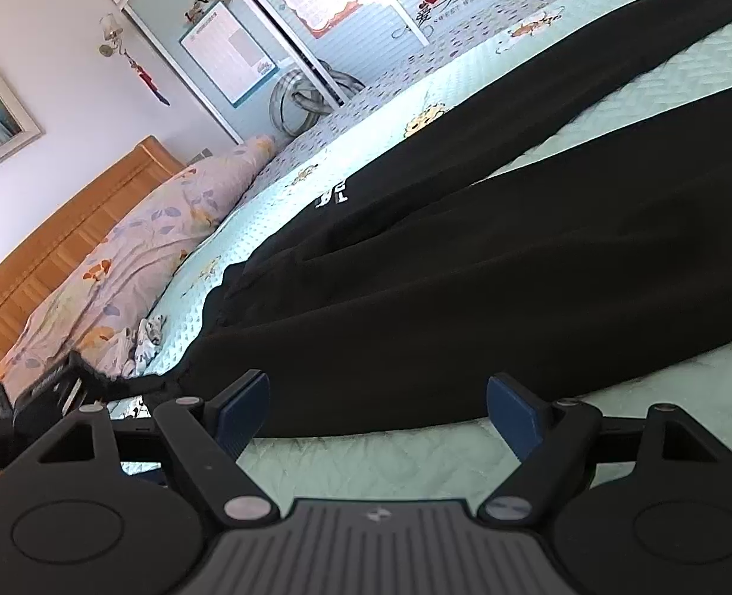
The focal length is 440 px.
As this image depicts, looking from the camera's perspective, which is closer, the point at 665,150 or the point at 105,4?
the point at 665,150

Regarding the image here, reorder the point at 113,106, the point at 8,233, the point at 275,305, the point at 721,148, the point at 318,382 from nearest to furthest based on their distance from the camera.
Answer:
the point at 721,148
the point at 318,382
the point at 275,305
the point at 8,233
the point at 113,106

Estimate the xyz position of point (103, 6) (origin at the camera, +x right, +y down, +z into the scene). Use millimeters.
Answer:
(-1786, -1906, 2101)

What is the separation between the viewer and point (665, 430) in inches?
2.89

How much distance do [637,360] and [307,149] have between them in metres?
1.327

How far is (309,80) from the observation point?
97.23 inches

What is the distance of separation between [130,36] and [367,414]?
308.7 centimetres

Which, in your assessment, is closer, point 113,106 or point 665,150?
point 665,150

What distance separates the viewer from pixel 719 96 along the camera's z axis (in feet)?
0.601

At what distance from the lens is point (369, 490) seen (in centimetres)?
20.2

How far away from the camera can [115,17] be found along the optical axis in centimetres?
215.7

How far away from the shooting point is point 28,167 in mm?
1509

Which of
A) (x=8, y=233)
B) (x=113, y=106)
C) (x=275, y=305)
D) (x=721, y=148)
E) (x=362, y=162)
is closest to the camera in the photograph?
(x=721, y=148)

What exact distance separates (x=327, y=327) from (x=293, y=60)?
2.611 meters

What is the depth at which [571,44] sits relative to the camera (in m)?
0.380

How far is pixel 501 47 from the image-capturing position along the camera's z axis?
684 mm

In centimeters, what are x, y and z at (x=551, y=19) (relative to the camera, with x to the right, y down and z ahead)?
(32.9, -49.1, 62.4)

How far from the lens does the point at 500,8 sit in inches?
45.50

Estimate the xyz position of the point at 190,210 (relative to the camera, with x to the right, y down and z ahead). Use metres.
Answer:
(-0.583, -0.282, 1.373)

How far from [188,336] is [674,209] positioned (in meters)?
0.674

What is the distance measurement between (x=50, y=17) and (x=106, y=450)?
2.965 meters

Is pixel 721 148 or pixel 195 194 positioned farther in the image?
pixel 195 194

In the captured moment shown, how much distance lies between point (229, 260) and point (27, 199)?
4.551 feet
